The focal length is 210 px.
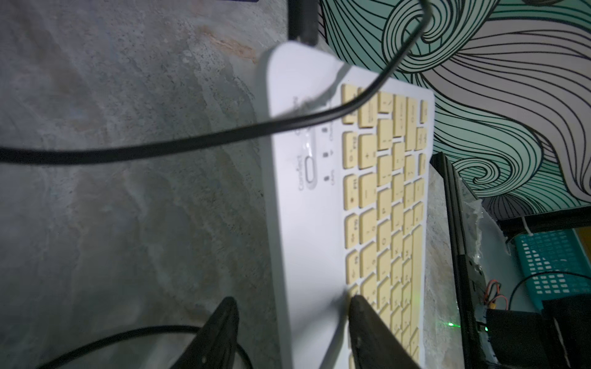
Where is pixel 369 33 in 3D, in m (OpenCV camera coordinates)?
(0.129, -0.240, 0.342)

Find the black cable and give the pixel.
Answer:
(160, 149)

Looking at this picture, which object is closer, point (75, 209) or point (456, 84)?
point (75, 209)

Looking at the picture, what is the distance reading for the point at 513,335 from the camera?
25.7 cm

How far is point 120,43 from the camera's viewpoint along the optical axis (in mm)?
135

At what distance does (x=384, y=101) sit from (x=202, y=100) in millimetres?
128

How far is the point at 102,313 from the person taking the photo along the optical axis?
0.095 m

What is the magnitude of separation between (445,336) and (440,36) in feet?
1.304

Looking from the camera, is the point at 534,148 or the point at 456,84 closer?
the point at 456,84

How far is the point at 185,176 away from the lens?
13.4cm

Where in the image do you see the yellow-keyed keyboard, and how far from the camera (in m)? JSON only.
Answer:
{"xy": [320, 223], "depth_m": 0.073}

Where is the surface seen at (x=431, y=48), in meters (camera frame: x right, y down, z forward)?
(0.225, -0.211, 0.332)

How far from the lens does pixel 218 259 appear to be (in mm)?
130

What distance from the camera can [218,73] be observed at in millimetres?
173

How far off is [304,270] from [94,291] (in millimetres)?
102

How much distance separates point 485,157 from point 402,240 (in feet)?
1.517

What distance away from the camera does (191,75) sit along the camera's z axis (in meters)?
0.158

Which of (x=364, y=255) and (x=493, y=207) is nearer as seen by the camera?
(x=364, y=255)

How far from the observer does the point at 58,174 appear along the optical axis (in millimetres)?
100
